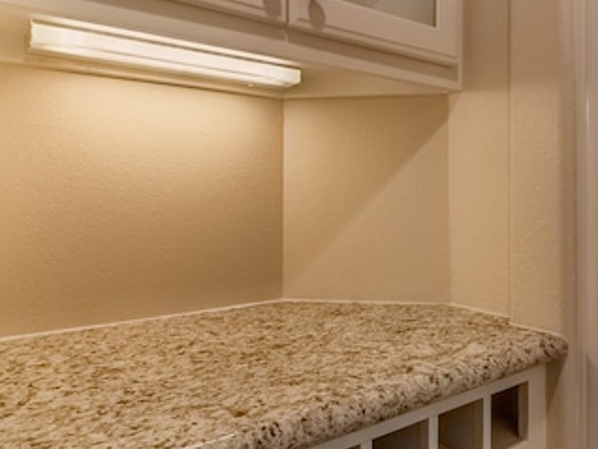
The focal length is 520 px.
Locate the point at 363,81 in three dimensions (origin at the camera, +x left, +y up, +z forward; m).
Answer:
(-0.13, 0.27, 0.96)

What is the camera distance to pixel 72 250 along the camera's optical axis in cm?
97

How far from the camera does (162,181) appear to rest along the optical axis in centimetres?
103

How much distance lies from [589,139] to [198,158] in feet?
2.36

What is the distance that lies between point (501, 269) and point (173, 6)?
678 mm

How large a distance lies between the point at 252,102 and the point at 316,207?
258 millimetres

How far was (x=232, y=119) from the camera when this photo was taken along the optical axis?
1.09 meters

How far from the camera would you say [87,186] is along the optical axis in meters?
0.97

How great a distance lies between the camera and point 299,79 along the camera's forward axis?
1003 mm

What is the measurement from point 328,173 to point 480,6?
1.49ft

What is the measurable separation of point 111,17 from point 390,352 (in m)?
0.58

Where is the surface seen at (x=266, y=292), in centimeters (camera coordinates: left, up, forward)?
(6, -14, 116)

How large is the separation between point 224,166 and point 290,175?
14 cm

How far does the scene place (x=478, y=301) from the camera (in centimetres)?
97

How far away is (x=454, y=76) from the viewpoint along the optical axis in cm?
94

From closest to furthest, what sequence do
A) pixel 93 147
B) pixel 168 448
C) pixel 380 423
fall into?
pixel 168 448, pixel 380 423, pixel 93 147

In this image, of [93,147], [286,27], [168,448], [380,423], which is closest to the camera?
[168,448]

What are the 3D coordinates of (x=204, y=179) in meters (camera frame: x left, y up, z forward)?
(0.18, 0.09, 1.08)

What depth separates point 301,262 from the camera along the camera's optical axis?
3.83 ft

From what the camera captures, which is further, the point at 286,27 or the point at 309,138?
the point at 309,138

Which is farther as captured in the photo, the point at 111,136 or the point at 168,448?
the point at 111,136

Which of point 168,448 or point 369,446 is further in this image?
point 369,446

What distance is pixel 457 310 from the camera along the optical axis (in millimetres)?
986
